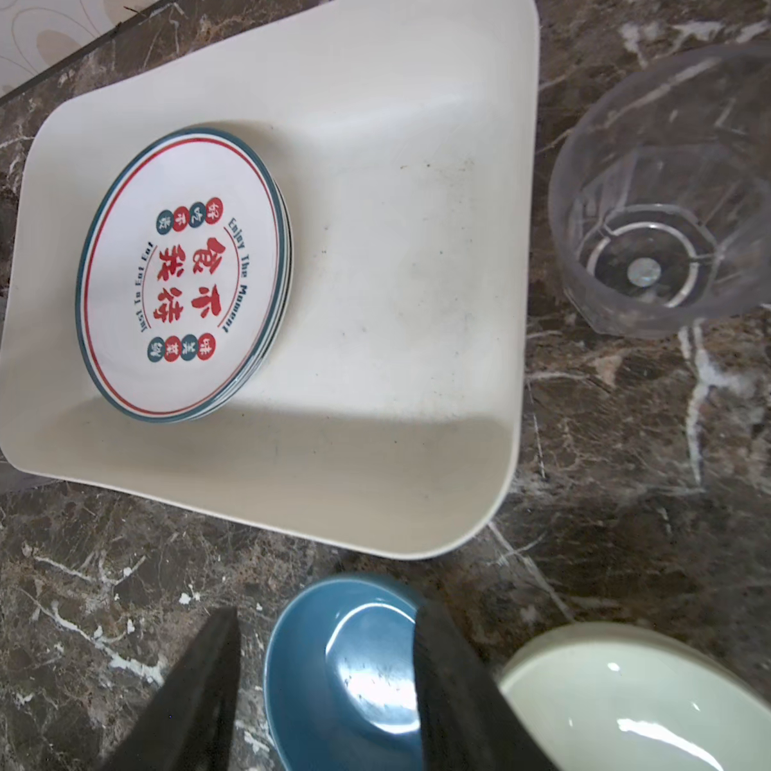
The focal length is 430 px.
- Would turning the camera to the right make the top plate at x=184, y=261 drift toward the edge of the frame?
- Yes
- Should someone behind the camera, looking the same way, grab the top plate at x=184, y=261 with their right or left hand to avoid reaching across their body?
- Left
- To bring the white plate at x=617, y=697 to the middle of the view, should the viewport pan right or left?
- Right
